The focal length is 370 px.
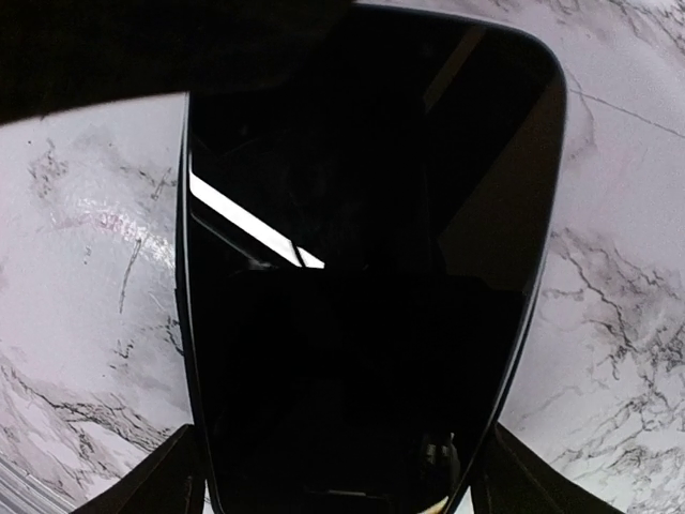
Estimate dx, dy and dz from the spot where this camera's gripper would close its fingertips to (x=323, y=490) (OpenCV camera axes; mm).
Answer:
(-4, 21, 4)

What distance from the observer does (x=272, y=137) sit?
7.7 centimetres

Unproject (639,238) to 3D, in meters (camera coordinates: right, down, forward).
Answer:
(0.093, -0.005, 0.085)

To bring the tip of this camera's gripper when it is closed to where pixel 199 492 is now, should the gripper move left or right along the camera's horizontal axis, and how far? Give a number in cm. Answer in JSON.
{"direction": "left", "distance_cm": 3.9}

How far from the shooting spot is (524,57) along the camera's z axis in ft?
0.24

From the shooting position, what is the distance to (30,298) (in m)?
0.09

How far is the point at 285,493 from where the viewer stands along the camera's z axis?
0.10m

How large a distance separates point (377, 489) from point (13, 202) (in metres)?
0.14

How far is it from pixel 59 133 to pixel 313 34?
2.83 inches

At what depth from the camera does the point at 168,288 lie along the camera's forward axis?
3.46 inches

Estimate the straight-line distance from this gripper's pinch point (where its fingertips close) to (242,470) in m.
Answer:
0.03

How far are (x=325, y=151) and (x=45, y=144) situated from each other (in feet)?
0.26

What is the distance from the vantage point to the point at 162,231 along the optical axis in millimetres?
84

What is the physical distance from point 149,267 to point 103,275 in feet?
0.05

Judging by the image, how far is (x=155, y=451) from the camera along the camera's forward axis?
0.238ft

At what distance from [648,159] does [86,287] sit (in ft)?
0.55

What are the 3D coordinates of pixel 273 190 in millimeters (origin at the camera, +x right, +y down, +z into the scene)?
(-13, -14, 79)

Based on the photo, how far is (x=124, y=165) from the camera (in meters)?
0.08

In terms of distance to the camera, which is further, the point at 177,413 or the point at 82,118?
the point at 177,413

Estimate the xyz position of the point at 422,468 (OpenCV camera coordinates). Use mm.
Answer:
(27, 65, 97)

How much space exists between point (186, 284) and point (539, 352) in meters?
0.10

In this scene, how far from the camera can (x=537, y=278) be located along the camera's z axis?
8.7 centimetres

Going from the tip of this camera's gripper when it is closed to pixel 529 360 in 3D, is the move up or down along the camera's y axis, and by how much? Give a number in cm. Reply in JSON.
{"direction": "up", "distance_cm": 2.1}

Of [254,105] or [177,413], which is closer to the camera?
[254,105]
